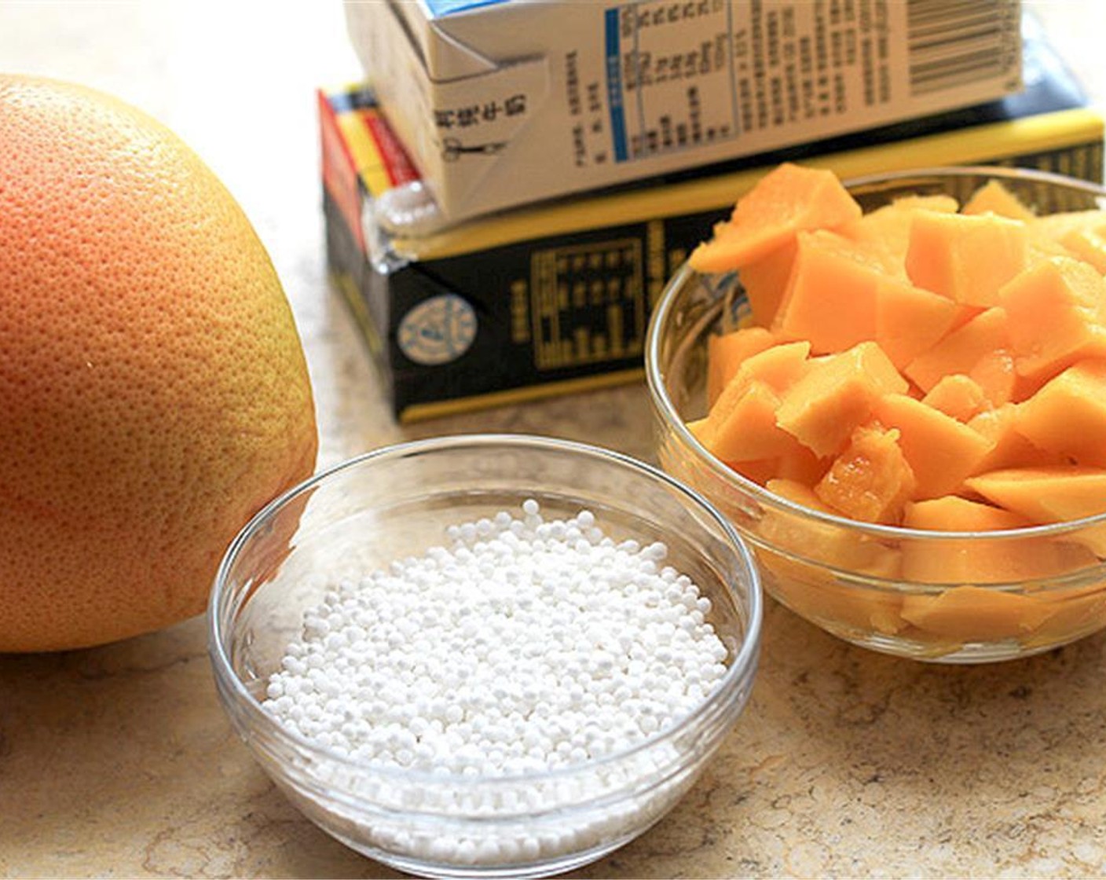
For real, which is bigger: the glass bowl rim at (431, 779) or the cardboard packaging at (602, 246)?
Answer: the cardboard packaging
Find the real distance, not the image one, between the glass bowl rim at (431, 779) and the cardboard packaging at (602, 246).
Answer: approx. 16.3 centimeters
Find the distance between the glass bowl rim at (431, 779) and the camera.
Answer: approx. 46.5 centimeters
